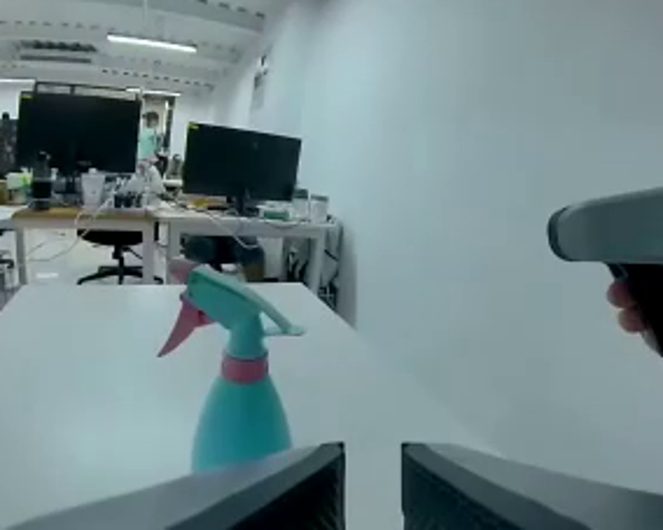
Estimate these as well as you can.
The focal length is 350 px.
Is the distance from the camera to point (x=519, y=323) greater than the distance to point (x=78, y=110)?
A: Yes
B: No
B
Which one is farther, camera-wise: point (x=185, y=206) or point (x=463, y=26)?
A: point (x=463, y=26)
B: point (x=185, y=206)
B
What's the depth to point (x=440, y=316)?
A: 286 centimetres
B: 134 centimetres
B
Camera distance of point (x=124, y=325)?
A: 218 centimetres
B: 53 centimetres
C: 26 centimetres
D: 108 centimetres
B
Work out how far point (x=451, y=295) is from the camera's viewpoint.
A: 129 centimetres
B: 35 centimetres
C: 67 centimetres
A
